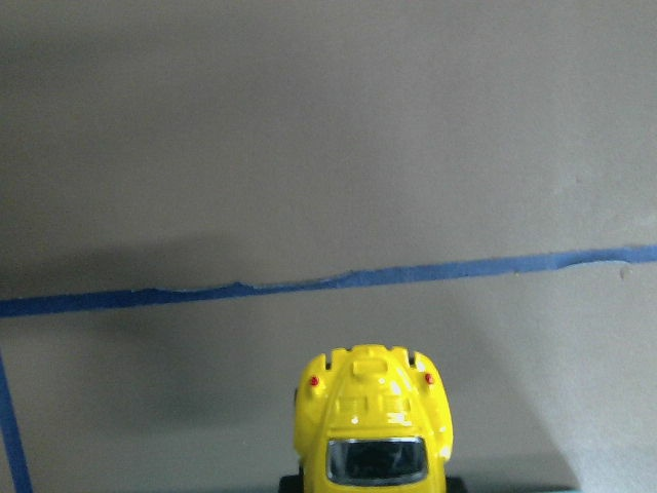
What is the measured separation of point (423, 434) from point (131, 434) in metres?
0.19

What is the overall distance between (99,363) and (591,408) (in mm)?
288

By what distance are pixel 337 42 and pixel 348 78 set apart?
0.02 meters

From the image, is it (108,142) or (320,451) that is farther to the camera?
(108,142)

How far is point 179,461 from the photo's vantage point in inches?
10.91

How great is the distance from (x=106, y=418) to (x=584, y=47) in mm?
331

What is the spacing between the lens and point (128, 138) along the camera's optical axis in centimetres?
24.5

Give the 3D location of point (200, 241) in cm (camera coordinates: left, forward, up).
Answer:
(7.0, 25.6, 0.2)

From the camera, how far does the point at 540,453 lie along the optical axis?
286 mm

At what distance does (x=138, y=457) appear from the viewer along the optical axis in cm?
27.6

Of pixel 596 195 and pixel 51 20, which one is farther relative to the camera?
pixel 596 195

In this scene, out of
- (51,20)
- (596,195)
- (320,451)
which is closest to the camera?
(320,451)

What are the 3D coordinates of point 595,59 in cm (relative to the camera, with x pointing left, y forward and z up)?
(-14.0, 24.8, 9.8)

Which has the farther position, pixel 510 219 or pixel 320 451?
pixel 510 219

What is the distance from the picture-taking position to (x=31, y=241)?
252 mm

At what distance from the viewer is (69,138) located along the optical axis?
244 millimetres

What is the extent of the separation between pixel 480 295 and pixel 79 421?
0.24 meters

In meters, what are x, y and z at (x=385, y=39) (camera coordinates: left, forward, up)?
(-0.028, 0.242, 0.105)

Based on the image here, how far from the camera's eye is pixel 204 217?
0.832ft

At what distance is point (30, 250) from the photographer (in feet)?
0.83

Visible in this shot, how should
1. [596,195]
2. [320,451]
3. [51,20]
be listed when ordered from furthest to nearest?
[596,195], [51,20], [320,451]

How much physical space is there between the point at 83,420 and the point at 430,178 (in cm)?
23.8

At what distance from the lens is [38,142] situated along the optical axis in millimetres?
243
